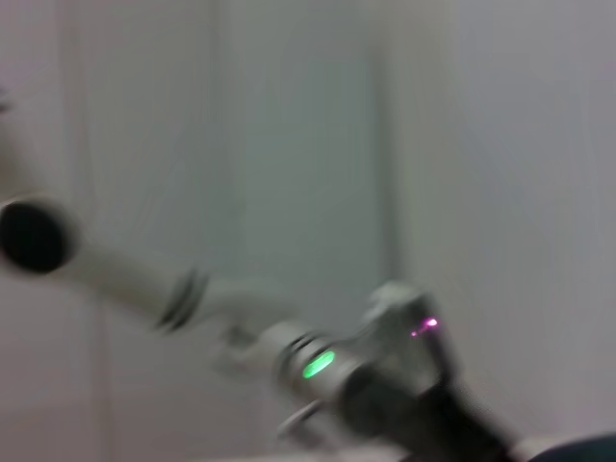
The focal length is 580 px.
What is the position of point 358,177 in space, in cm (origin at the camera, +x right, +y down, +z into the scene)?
(8.2, -10.3, 108.1)

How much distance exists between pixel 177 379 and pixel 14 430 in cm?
26.1

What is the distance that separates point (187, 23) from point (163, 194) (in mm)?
291

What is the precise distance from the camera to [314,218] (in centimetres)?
105.9

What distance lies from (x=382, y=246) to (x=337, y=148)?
0.199 m

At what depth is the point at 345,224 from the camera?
1.075 meters

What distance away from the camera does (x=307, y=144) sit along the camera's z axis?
1052 mm

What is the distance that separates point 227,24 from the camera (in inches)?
39.46

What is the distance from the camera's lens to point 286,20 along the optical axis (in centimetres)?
102.7

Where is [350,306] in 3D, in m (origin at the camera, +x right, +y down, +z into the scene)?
(0.068, 0.137, 1.086)

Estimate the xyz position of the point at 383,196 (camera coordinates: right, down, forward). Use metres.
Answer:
(0.127, -0.067, 1.070)

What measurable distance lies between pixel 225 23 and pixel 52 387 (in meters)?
0.668

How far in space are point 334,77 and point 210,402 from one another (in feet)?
2.019

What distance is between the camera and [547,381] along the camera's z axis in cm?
72.0

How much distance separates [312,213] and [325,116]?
0.580 feet

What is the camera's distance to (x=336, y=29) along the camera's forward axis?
3.452ft

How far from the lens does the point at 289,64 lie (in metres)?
1.036

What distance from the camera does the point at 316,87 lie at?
105.2cm
